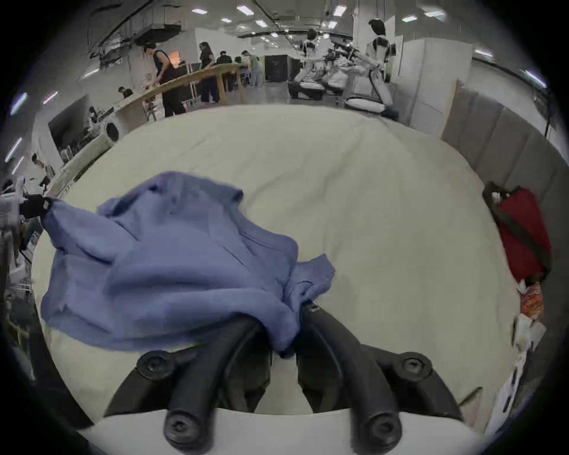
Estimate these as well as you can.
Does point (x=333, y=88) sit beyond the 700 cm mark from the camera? No
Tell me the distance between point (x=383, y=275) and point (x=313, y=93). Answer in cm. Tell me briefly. ~351 cm
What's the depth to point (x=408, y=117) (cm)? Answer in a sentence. The camera is 193 cm from point (x=408, y=117).
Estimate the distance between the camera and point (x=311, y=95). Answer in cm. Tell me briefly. Maybe 252 cm.
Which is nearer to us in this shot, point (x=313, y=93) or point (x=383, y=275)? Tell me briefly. Point (x=383, y=275), I think.
